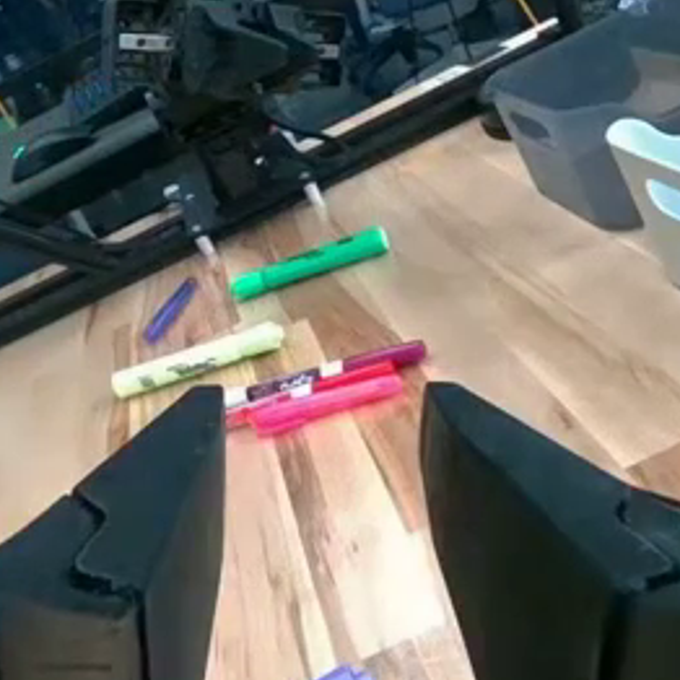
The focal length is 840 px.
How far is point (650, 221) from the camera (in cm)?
40.7
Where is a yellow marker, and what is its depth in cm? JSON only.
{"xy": [250, 341], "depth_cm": 53.8}
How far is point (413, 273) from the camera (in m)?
0.550
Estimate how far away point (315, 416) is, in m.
0.453
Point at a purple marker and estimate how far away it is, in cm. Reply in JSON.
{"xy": [175, 302], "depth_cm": 67.1}
